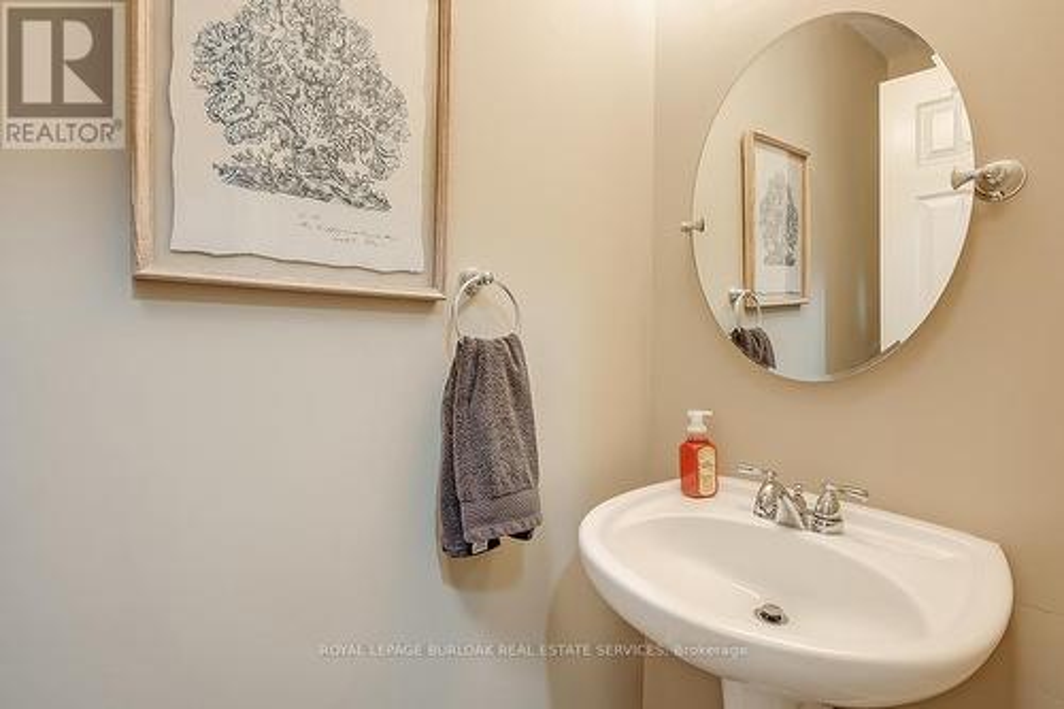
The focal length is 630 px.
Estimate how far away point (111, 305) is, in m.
0.882
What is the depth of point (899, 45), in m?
1.060
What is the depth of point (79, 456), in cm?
87.1
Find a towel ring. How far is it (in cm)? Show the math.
Position in the image: (473, 288)
Opposite edges: (458, 290), (520, 307)
Span in pixels = √((520 - 458)² + (307 - 290)²) = 64 px
Physical span ≈ 11.6 cm
Distance = focal length × physical span / span in pixels = 630 × 11.6 / 64 = 114.2 cm
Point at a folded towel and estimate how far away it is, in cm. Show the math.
Position in the image: (488, 450)
Opposite edges: (481, 552), (492, 341)
Span in pixels = √((492 - 481)² + (552 - 341)²) = 211 px
Physical span ≈ 36.5 cm
Distance = focal length × physical span / span in pixels = 630 × 36.5 / 211 = 109.0 cm
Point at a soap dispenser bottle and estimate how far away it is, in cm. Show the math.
Position in the image: (699, 458)
Opposite edges: (699, 411), (699, 497)
Span in pixels = 497 - 411 = 86 px
Physical span ≈ 16.3 cm
Distance = focal length × physical span / span in pixels = 630 × 16.3 / 86 = 119.4 cm
